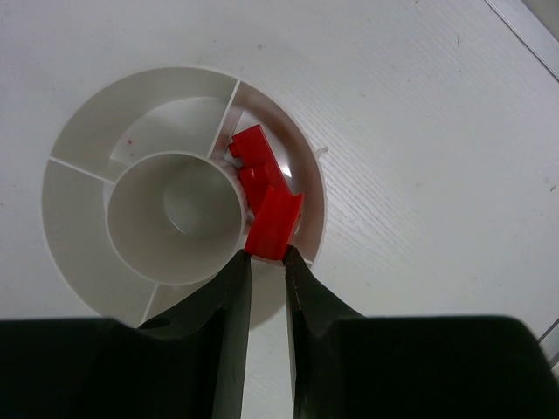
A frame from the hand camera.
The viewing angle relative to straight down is 9°.
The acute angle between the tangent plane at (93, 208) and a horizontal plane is 88°.
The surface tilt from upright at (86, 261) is 8°.
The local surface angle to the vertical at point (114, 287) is 11°.
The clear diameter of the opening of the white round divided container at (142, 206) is 2 inches.
